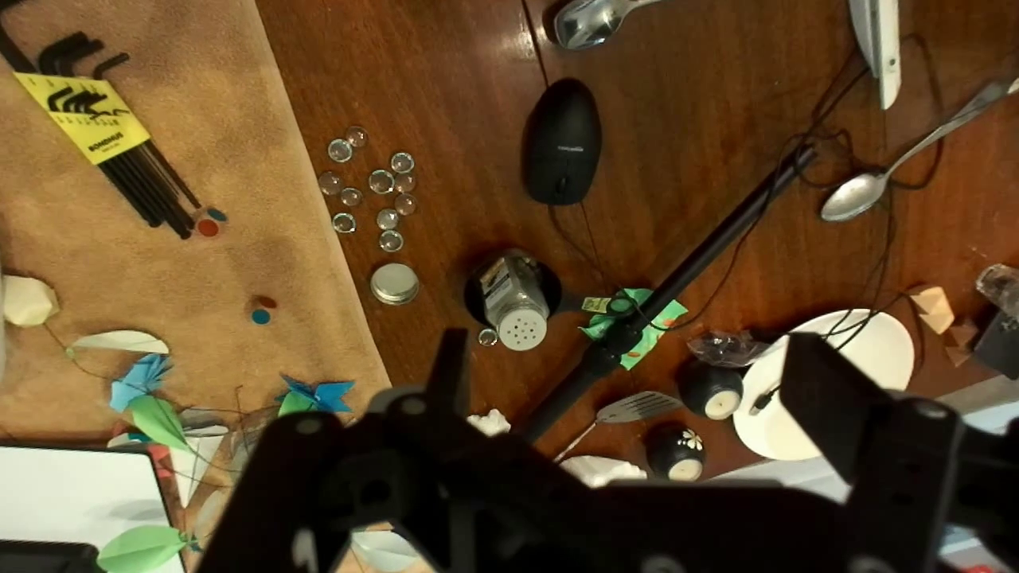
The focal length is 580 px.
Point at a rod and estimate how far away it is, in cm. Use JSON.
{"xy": [677, 279], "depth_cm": 55.9}
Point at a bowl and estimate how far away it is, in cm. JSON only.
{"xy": [474, 298], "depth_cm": 54.3}
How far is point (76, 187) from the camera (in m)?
0.461
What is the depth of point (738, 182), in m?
0.567
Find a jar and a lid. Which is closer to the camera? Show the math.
Jar: pixel (510, 291), depth ≈ 48.8 cm
Lid: pixel (394, 284), depth ≈ 55.0 cm
Depths: 48.8 < 55.0
Closer to the camera: jar
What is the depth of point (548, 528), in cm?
7.8
